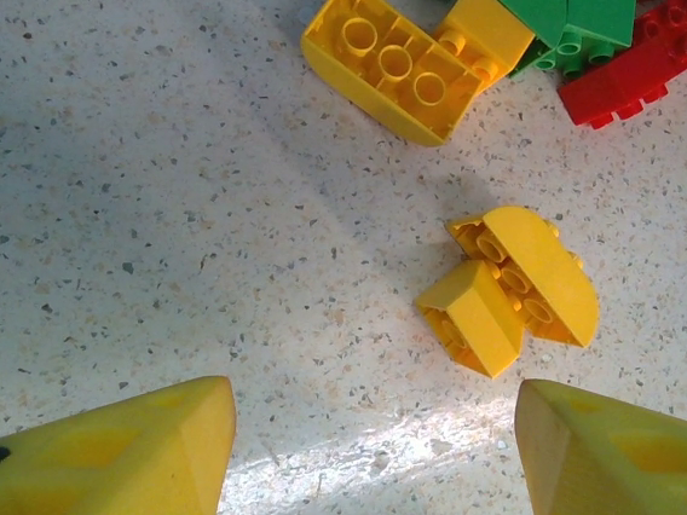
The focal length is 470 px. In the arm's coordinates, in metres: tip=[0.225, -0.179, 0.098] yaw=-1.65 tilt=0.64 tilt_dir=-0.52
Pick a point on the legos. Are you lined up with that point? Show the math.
Legos: at (398, 56)
Spot straight below the gripper: (303, 343)
Gap right in the image: about 0.029 m
Gap up in the image: about 0.107 m
Image right, in the arm's axes = (cos(yaw), sin(yaw)) = (cos(-1.65), sin(-1.65)) = (-0.079, -0.997)
Image up, in the arm's axes = (-sin(yaw), cos(yaw)) = (0.997, -0.079)
Move = gap right * image right + gap up * image up = 0.029 * (-0.079, -0.997) + 0.107 * (0.997, -0.079) = (0.104, -0.037) m
Goal = tip + move = (0.225, -0.179) + (0.104, -0.037) = (0.329, -0.216) m
Length of the move = sqrt(0.104^2 + (-0.037)^2) = 0.110 m
Lined up (within 0.02 m)? 0.110 >= 0.02, so no
